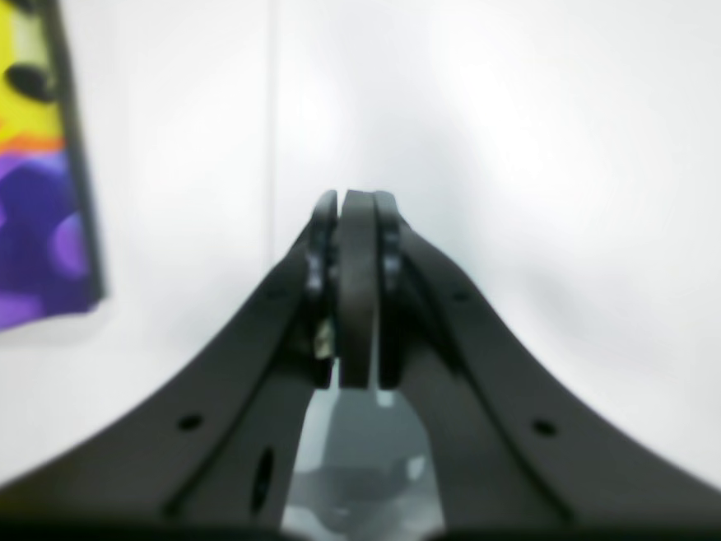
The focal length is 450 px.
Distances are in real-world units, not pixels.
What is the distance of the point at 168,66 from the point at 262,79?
4.1 cm

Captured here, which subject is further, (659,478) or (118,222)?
(118,222)

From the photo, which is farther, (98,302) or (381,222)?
(98,302)

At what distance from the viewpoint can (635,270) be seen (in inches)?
6.89

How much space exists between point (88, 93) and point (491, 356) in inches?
8.11

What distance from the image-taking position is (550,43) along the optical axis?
172 millimetres

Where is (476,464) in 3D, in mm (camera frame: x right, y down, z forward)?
(17, 29, 67)

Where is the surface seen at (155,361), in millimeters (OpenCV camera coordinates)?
(-90, 40, 200)

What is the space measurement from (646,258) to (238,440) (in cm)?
17.4

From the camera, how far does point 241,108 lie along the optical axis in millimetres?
188

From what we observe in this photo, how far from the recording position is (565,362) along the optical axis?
0.593 ft

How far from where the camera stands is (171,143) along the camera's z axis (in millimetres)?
192

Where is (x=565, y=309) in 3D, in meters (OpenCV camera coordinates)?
(0.082, 0.015, 0.179)

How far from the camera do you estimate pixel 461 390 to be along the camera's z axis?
7.0 centimetres

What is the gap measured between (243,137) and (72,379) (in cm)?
13.4

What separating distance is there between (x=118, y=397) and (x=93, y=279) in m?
0.054

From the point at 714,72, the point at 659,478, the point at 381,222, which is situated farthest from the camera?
the point at 714,72

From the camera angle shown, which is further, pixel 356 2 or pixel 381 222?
pixel 356 2

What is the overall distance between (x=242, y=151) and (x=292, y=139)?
22 mm

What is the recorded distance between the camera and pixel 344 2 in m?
0.180

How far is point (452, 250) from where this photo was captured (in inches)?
7.20

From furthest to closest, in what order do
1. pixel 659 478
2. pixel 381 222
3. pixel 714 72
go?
pixel 714 72
pixel 381 222
pixel 659 478

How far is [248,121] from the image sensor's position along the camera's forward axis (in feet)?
0.616
